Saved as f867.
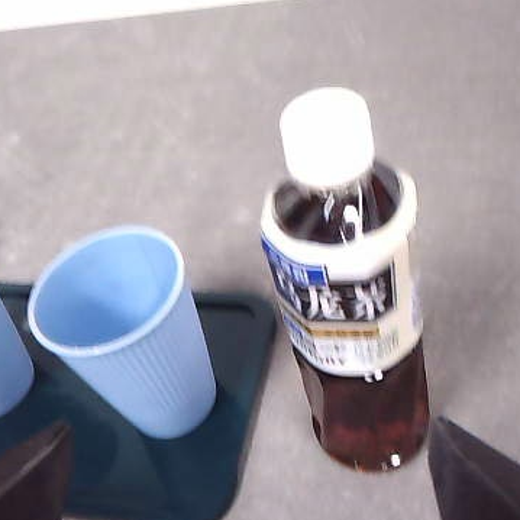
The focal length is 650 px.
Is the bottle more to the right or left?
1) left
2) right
2
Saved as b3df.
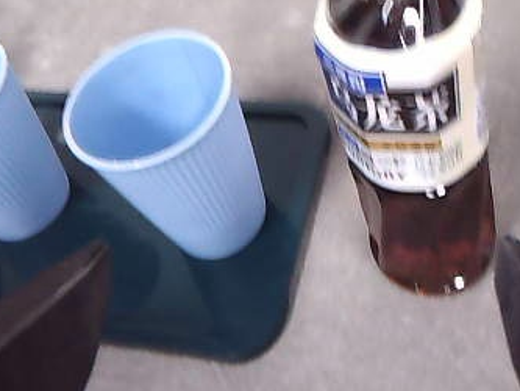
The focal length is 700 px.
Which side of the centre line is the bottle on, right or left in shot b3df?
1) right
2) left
1
